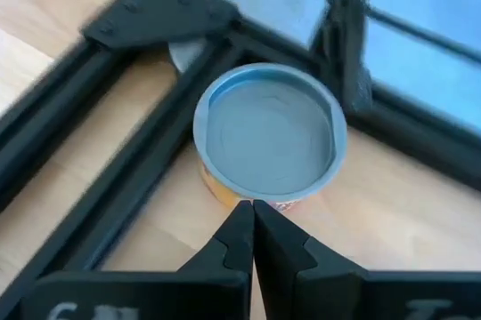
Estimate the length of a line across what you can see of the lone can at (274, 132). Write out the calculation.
Physical size ≈ 6.4 cm
Edge pixels: (193, 132), (346, 132)
Apparent size = 346 − 193 = 153 px
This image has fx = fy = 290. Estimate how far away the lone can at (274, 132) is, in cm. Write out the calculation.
Distance from the camera = focal length × physical size ÷ apparent size = 290 × 6.4 ÷ 153 = 12.1 cm
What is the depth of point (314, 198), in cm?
14.4
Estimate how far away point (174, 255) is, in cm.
13.2
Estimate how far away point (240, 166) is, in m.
0.121
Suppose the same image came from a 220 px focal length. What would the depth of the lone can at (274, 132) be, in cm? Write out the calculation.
Distance from the camera = focal length × physical size ÷ apparent size = 220 × 6.4 ÷ 153 = 9.2 cm
